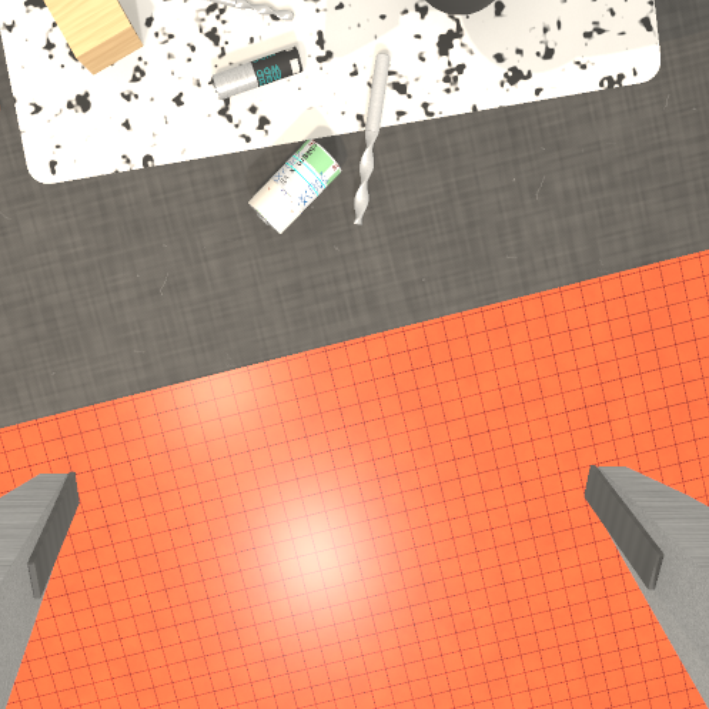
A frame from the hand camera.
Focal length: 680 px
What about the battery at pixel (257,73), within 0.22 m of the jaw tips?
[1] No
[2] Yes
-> 1
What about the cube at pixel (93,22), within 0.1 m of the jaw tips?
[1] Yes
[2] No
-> 2
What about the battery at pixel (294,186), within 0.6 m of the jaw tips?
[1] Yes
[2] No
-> 1
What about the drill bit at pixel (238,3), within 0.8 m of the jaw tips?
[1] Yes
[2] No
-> 1
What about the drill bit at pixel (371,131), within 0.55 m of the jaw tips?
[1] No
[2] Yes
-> 2
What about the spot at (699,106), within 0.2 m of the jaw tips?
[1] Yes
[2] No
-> 2
